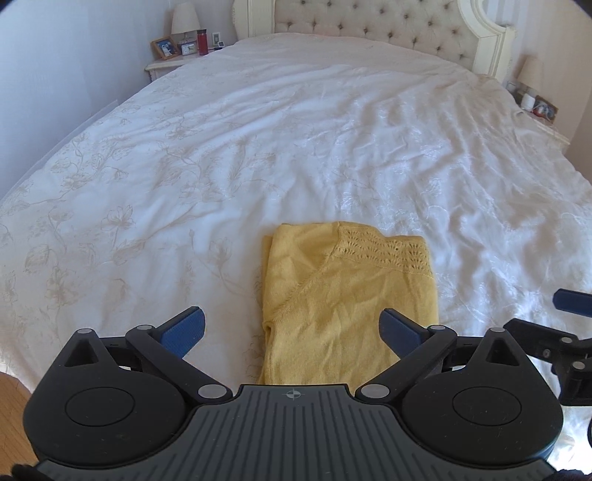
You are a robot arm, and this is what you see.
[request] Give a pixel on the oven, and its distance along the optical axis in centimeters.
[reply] not in the image
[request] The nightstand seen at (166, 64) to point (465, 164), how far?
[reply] 172.2 centimeters
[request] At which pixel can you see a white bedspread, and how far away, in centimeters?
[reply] (258, 147), 50.9 centimeters
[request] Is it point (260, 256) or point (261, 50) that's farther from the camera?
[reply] point (261, 50)
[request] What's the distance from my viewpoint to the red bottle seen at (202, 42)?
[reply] 128.1 centimeters
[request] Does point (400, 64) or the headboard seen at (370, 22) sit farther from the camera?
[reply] the headboard seen at (370, 22)
